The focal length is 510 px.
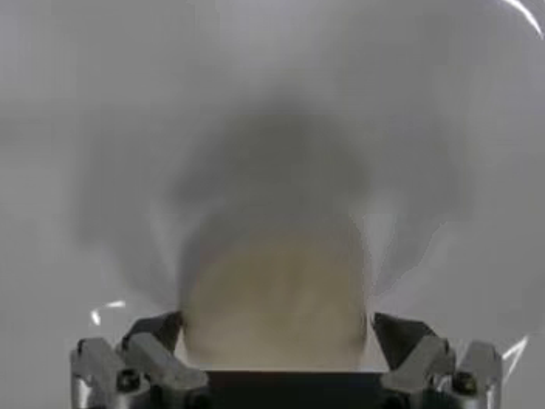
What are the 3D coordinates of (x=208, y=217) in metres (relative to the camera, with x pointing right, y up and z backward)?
(-0.030, -0.006, -0.234)

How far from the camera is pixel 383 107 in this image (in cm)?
23.5

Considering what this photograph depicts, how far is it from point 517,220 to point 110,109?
201 millimetres

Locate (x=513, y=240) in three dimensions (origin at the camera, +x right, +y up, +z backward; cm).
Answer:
(11.8, -1.8, -25.3)

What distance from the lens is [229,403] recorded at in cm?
14.8

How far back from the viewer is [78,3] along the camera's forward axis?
21.5 centimetres

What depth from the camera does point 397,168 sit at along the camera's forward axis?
0.788 feet

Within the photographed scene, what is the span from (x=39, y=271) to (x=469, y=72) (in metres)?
0.217

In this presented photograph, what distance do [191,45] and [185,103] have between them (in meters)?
0.025

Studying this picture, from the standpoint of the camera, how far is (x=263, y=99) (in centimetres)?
22.6

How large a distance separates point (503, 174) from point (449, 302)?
6.8 centimetres

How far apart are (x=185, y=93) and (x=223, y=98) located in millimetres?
17

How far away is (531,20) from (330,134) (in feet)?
0.371

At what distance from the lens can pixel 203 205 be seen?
0.754 ft

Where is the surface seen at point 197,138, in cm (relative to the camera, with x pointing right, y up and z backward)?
(-3.4, 2.9, -22.5)

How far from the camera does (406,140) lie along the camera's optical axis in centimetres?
23.9

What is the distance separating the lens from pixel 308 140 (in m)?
0.232

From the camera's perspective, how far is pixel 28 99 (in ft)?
0.706
